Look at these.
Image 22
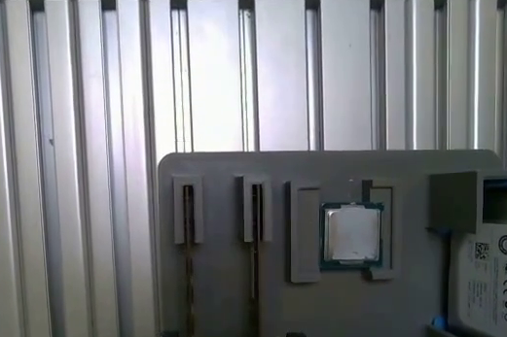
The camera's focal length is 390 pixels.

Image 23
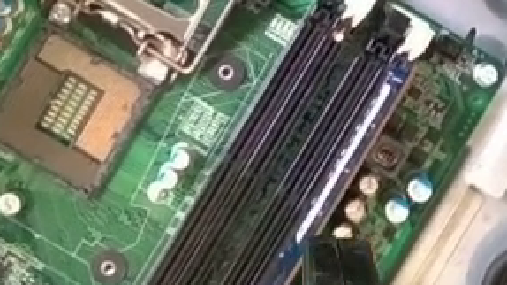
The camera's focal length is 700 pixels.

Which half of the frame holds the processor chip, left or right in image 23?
Left.

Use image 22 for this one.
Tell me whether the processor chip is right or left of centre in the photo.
Right.

